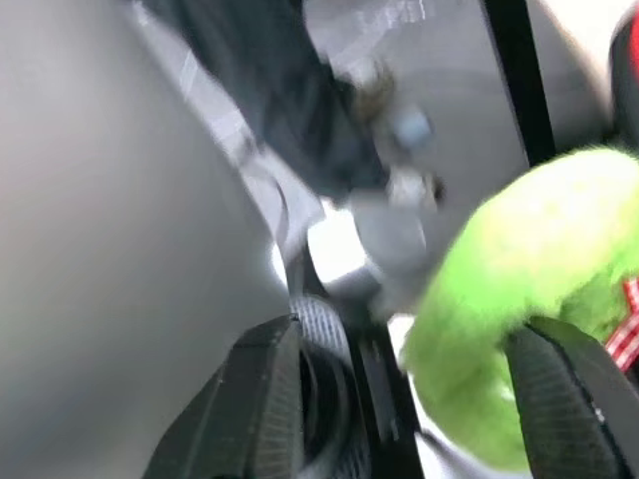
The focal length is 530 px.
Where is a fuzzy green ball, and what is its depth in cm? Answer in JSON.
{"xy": [539, 299], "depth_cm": 9.5}
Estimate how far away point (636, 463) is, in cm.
6.2
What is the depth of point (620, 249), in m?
0.103
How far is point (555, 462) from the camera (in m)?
0.080
